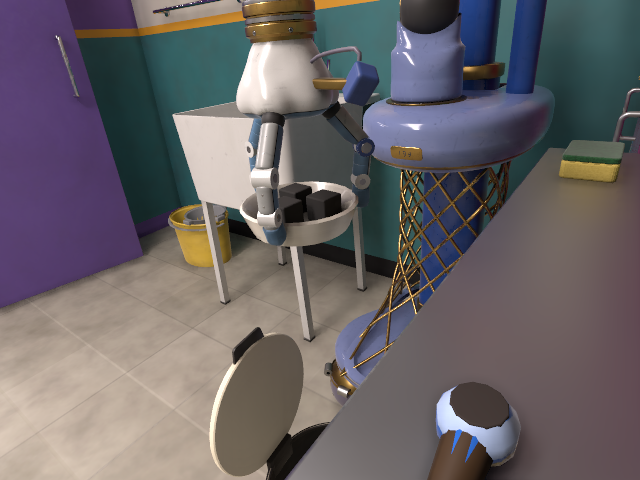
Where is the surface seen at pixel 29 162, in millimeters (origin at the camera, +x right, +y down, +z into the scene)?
(-1362, -363, 1859)

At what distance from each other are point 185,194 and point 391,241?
1.569m

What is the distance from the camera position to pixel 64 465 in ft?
3.816

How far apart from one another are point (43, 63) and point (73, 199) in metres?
0.635

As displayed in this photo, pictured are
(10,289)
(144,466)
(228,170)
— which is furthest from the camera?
(10,289)

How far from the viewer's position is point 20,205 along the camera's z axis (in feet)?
6.178

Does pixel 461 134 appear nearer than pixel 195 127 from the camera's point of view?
Yes

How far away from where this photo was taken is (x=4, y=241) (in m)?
1.881

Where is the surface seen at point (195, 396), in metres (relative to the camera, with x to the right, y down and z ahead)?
(-0.427, 0.537, 1.361)

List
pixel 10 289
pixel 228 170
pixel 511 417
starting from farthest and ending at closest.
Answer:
pixel 10 289, pixel 228 170, pixel 511 417

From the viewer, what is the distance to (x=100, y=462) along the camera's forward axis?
116.3 cm

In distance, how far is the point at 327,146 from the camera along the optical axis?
1379 millimetres

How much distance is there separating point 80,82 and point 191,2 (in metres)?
0.657

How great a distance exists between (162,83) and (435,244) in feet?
6.708

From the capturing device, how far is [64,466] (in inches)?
45.68

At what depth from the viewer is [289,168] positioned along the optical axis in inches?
49.28

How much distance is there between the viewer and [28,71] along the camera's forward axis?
1.764 meters

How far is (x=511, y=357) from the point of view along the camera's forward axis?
251 mm

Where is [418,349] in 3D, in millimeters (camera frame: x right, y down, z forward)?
(65, 73, 264)

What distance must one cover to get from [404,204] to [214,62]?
152.4cm

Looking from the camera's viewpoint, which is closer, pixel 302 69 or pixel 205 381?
pixel 302 69

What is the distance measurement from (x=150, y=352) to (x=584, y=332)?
63.70 inches

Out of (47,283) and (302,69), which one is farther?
(47,283)
